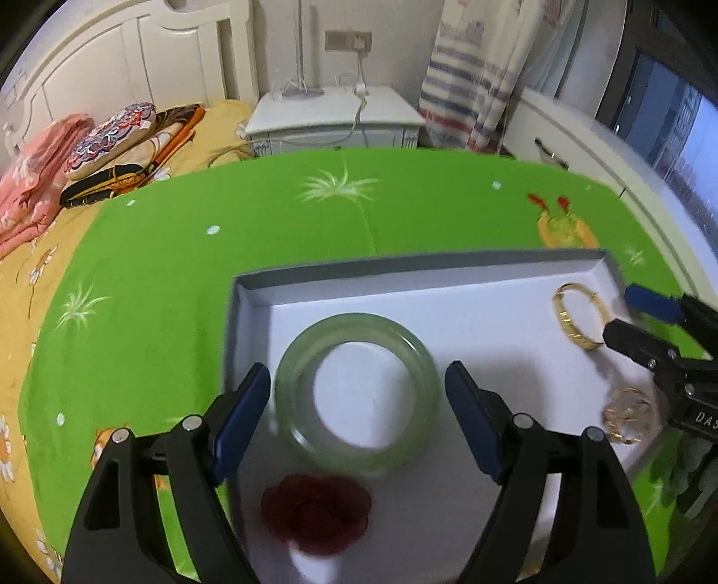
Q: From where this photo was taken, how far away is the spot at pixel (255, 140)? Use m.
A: 0.651 m
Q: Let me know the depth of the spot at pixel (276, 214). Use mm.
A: 204 mm
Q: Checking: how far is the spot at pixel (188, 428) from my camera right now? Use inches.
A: 2.4 in
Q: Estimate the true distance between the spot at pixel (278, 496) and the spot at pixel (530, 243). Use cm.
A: 25.2 cm
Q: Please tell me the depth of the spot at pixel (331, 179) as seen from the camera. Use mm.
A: 231 mm
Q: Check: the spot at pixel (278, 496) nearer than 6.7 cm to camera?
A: no
